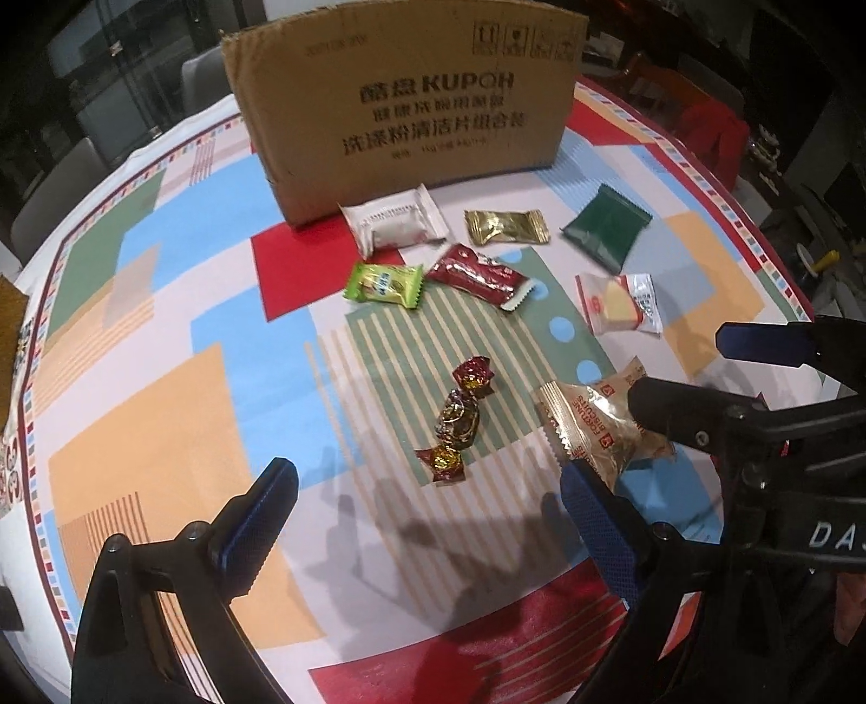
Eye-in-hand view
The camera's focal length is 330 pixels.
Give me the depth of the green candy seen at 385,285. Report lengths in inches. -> about 7.3 in
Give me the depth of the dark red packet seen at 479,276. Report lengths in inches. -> about 7.2 in
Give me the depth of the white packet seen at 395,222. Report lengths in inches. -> about 7.5 in
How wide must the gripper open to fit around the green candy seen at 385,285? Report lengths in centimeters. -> about 2.3 cm
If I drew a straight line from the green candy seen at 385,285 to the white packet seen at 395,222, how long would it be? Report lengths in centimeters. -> about 4.3 cm
